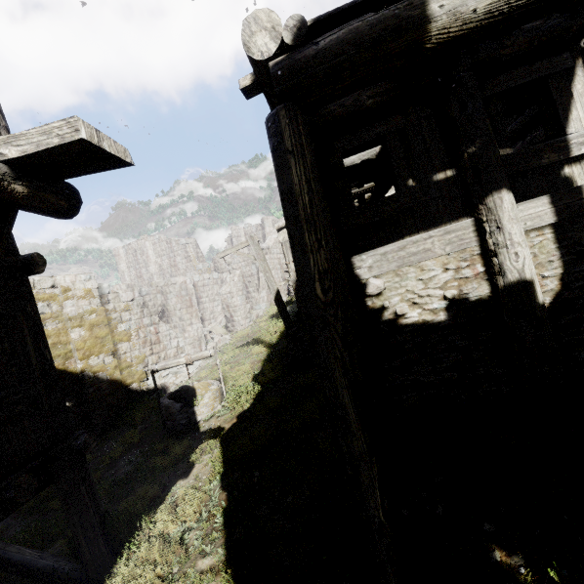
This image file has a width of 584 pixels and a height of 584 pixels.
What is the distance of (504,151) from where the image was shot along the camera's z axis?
4581 mm

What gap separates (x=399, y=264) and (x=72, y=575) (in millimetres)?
7107

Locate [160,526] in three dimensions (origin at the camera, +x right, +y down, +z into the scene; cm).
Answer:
(-224, 401, 533)

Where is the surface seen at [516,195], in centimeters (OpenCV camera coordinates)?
(334, -143, 462)

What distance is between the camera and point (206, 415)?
990cm

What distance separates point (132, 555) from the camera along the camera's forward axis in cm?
512

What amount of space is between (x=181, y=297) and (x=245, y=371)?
7.33 m

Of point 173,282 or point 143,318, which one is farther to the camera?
point 173,282

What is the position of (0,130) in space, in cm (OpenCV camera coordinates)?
(-189, -105, 207)

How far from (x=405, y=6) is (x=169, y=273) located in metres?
32.8

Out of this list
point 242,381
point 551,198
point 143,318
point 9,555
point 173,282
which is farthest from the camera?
point 173,282

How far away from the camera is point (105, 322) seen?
13.7 metres

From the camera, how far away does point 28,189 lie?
2.09 m

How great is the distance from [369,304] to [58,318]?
12869 millimetres

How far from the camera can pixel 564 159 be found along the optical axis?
448cm

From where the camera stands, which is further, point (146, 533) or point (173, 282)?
point (173, 282)

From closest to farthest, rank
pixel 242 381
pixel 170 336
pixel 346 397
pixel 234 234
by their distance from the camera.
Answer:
pixel 346 397 < pixel 242 381 < pixel 170 336 < pixel 234 234

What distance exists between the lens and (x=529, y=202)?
4548 mm

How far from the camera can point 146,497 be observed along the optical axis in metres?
6.66

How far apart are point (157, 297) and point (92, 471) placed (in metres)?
13.6

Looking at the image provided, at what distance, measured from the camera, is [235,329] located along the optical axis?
21.6 metres

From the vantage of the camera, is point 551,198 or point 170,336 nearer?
point 551,198

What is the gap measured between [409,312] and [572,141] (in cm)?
330
